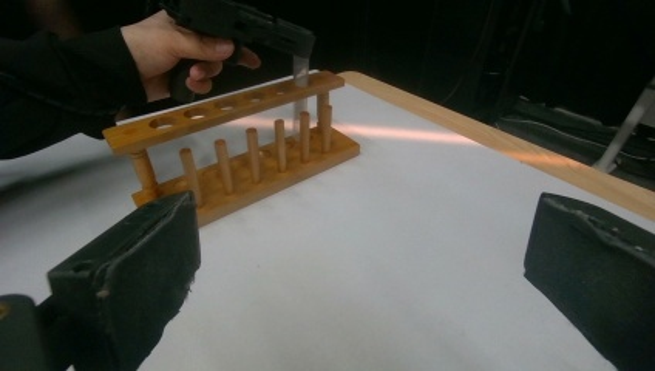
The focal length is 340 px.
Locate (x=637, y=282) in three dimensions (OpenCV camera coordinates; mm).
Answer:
(57, 18, 61)

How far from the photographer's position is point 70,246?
0.29 m

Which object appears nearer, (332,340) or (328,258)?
(332,340)

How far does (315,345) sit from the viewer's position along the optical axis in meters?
0.22

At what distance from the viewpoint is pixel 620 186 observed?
15.82 inches

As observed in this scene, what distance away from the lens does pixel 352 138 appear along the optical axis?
0.44m

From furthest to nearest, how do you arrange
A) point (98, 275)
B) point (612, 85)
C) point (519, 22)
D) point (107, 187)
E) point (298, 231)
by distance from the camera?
point (612, 85) > point (519, 22) > point (107, 187) > point (298, 231) > point (98, 275)

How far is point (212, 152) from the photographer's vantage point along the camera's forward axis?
0.41 metres

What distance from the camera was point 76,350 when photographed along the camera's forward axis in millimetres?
58

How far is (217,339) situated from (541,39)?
2.23m

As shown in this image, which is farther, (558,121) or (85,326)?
(558,121)

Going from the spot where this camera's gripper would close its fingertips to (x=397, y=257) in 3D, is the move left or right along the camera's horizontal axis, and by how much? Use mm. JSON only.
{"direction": "right", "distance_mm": 51}

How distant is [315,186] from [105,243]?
29.7 centimetres

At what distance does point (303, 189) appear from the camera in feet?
1.17

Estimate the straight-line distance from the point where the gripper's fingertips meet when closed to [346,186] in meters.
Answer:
0.25

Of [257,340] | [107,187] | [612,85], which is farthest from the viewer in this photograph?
[612,85]

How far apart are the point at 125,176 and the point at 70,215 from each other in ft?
0.22

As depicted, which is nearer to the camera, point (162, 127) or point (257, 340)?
point (257, 340)

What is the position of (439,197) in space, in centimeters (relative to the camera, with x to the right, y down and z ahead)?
(11.7, 1.3, 34.9)

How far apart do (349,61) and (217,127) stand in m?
1.30

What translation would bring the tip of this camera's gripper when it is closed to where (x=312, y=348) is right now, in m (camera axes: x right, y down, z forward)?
(-0.018, 0.102, 0.110)

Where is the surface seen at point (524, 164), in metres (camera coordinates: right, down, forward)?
(0.237, -0.024, 0.400)

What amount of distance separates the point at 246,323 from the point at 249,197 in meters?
0.13

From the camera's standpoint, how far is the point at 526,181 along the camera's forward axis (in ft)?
1.22

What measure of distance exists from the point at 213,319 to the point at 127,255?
0.20 m

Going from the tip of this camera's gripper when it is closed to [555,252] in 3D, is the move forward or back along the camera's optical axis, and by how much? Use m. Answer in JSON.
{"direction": "back", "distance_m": 0.035}

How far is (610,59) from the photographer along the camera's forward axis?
1689 millimetres
